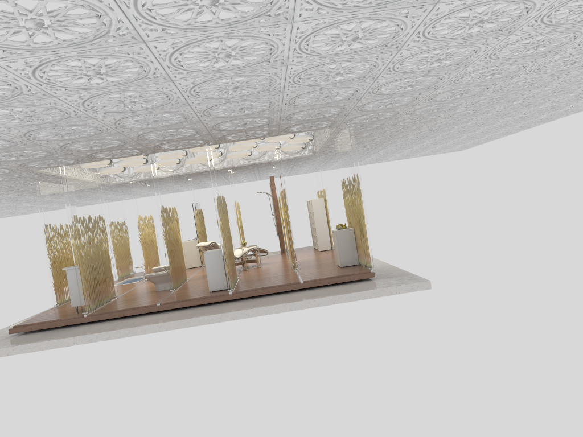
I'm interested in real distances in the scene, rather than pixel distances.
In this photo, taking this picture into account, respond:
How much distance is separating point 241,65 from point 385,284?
450 cm

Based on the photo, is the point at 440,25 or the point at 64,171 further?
the point at 64,171

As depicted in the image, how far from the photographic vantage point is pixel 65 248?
11.2m

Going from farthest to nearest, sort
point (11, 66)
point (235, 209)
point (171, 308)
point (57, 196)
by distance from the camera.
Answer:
point (235, 209) → point (57, 196) → point (171, 308) → point (11, 66)

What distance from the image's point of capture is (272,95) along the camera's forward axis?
6.71 metres

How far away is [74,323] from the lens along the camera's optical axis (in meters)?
8.57

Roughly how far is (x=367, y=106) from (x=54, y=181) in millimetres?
7937

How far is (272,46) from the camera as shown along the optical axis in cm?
476

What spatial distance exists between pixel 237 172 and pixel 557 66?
36.5 feet

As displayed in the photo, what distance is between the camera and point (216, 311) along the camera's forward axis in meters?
8.02

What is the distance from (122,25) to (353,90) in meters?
3.96

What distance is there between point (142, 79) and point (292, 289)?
4717 mm

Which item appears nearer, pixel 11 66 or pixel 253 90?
pixel 11 66

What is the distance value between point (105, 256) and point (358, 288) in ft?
16.7

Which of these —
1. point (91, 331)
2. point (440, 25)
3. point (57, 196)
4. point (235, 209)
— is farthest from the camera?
point (235, 209)

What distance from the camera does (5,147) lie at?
749 centimetres

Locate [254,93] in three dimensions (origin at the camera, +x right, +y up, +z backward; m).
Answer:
(-0.47, 1.60, -6.42)

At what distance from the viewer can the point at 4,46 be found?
3838mm

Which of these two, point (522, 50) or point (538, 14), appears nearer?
point (538, 14)

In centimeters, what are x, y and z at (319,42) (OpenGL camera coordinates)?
(27, 169, -483)

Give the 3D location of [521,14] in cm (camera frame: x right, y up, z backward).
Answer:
(223, 198, -489)

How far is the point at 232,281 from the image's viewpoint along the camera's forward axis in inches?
349

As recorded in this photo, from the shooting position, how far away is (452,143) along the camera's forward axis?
18.3m
